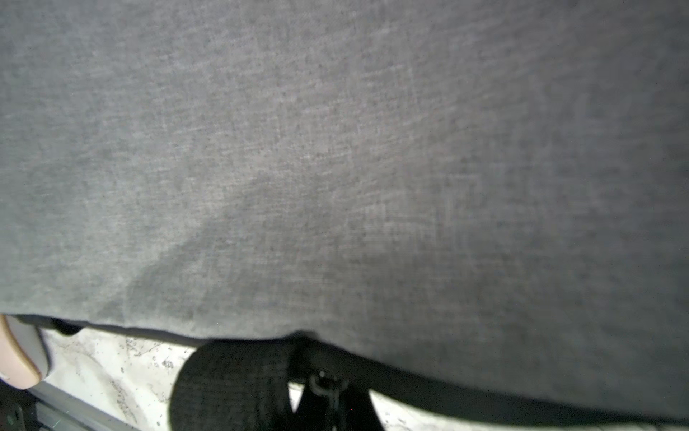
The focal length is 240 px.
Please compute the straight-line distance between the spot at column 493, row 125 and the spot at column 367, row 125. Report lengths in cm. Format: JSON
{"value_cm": 3.8}
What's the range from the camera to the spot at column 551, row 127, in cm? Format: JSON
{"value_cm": 7.1}
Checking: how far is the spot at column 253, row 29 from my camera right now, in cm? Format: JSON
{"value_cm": 8.1}
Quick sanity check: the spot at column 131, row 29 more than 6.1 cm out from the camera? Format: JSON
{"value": true}
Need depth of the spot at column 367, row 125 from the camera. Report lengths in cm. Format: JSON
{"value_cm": 7.7}
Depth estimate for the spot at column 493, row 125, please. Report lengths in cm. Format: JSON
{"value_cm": 7.2}
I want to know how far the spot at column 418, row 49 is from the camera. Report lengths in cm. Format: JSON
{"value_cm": 7.2}
